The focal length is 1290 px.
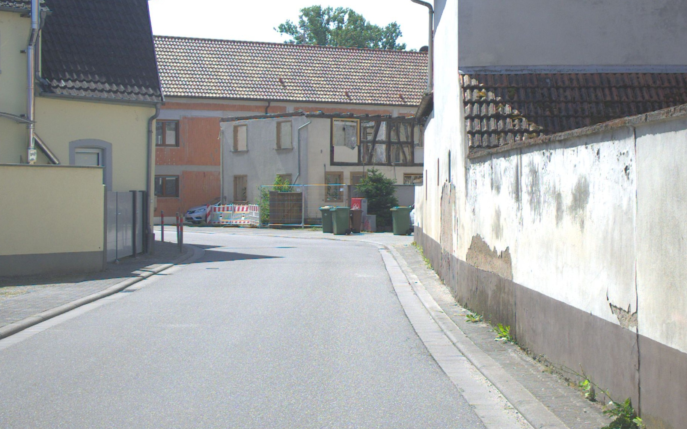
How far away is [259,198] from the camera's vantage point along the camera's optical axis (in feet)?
212

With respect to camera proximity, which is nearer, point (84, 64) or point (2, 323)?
point (2, 323)

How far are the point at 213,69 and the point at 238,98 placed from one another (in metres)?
2.46

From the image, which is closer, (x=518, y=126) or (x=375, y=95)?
(x=518, y=126)

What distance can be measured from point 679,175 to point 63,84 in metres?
25.9

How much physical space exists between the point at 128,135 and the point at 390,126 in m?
31.6

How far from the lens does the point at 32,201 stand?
24.3 meters

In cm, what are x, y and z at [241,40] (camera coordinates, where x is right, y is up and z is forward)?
(-594, 1016, 7541)

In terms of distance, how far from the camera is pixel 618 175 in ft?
28.2

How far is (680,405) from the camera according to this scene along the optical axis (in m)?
7.11

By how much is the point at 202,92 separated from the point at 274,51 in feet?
24.3

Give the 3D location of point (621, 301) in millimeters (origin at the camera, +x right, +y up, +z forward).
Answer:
(1844, -573, 8534)

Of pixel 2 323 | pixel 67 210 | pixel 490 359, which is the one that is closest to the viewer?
pixel 490 359

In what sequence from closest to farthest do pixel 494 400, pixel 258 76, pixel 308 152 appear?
1. pixel 494 400
2. pixel 308 152
3. pixel 258 76

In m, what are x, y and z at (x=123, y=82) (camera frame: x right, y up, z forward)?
(-5.55, 3.31, 32.42)

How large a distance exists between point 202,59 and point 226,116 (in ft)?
12.8

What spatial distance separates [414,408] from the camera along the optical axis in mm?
9310

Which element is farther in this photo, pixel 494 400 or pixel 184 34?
pixel 184 34

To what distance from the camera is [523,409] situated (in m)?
9.33

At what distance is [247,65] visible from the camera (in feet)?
241

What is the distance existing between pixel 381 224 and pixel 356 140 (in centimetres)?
1400

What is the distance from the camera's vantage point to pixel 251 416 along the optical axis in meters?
8.99

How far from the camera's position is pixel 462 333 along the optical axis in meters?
14.3
